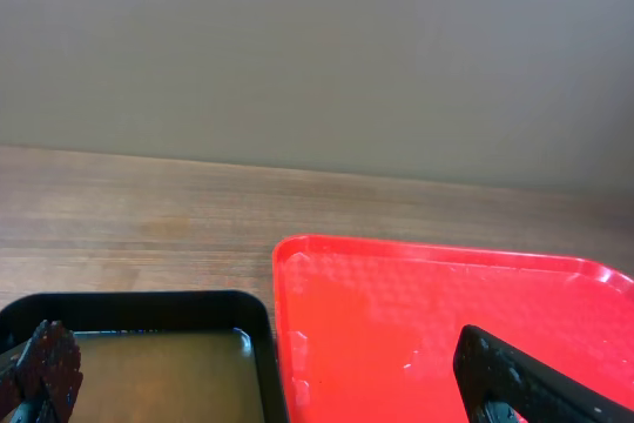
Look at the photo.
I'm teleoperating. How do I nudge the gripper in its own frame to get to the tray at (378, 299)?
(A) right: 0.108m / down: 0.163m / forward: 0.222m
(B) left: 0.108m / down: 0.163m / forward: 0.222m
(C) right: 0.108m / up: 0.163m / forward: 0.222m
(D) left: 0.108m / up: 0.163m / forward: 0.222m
(A) right: 0.108m / down: 0.163m / forward: 0.222m
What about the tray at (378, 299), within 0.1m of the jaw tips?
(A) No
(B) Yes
(A) No
